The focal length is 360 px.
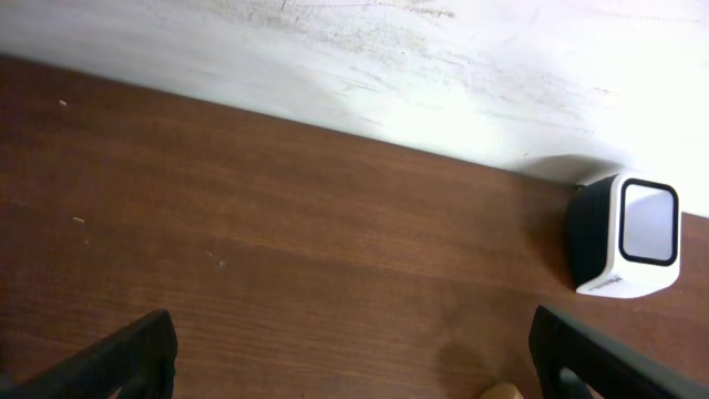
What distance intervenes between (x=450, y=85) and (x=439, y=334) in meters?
0.241

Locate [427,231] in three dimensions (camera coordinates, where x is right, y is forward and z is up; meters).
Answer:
(0.078, 0.393, -0.033)

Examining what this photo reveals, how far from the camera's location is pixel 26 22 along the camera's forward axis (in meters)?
0.332

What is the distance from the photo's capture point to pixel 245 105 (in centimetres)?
40.1

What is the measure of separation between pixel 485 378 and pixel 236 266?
259mm

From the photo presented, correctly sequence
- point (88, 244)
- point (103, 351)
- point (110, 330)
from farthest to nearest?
point (88, 244) > point (110, 330) > point (103, 351)

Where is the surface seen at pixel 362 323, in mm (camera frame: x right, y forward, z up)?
(7, 337, -115)

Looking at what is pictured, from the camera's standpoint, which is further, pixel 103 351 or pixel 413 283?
pixel 413 283

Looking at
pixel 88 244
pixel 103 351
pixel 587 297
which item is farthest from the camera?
pixel 587 297

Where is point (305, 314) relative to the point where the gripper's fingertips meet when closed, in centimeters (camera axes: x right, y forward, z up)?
(-4.5, 23.3, -7.0)

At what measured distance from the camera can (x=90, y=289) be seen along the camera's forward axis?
0.295m

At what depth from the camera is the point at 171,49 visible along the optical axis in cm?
34.1

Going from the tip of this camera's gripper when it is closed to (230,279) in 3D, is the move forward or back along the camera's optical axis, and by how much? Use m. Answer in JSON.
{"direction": "forward", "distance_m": 0.230}

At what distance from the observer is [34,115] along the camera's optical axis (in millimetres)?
344

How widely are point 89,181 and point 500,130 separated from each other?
416 millimetres

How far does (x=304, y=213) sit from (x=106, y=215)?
178 mm

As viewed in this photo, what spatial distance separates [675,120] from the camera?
0.352 meters

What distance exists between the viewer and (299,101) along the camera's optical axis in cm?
38.6

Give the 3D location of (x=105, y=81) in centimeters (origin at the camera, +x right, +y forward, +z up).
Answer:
(-26.4, 37.6, 12.6)

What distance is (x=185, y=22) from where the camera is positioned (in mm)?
313

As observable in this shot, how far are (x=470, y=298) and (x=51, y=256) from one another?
385mm

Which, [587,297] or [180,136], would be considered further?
[587,297]

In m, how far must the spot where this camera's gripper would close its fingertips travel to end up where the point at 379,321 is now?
0.260

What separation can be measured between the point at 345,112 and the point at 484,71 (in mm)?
148

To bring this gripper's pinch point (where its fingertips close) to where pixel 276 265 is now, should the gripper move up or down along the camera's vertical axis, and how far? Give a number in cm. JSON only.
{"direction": "down", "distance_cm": 2.8}

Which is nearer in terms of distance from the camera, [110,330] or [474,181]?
[110,330]

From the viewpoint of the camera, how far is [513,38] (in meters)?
0.292
